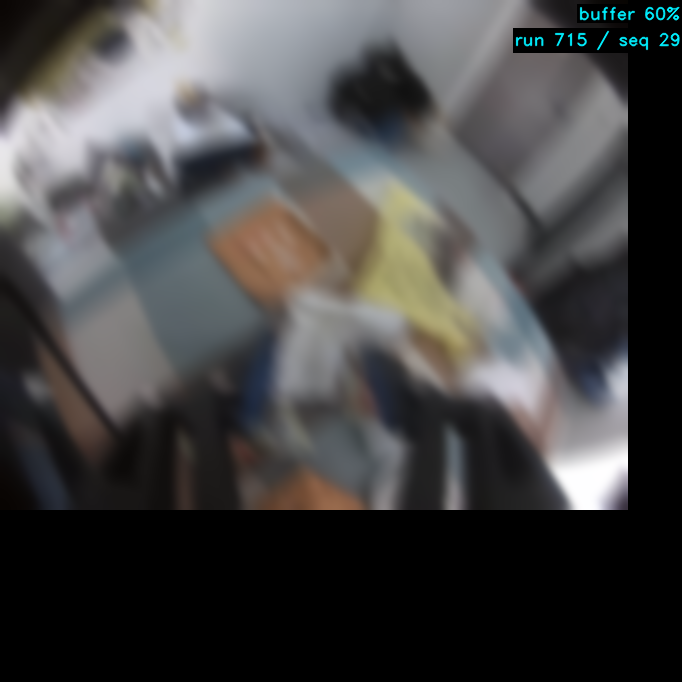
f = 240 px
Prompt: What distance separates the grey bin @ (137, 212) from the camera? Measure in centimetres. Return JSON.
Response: {"answer_cm": 47.5}

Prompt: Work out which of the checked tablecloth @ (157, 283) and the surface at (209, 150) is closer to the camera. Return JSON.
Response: {"answer": "checked tablecloth @ (157, 283)"}

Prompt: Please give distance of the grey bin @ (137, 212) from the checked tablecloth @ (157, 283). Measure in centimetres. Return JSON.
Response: {"answer_cm": 53.8}

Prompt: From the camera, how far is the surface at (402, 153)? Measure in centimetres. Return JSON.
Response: {"answer_cm": 116.9}

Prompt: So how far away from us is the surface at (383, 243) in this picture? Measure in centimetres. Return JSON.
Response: {"answer_cm": 15.6}

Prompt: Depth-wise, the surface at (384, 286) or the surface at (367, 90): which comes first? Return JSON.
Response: {"answer": "surface at (384, 286)"}

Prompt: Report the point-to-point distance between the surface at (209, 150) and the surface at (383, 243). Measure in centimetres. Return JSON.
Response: {"answer_cm": 54.3}

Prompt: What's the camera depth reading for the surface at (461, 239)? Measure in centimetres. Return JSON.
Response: {"answer_cm": 21.7}

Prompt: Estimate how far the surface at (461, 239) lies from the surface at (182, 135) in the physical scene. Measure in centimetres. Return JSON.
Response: {"answer_cm": 74.9}

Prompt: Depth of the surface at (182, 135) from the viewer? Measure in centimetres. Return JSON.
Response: {"answer_cm": 55.2}

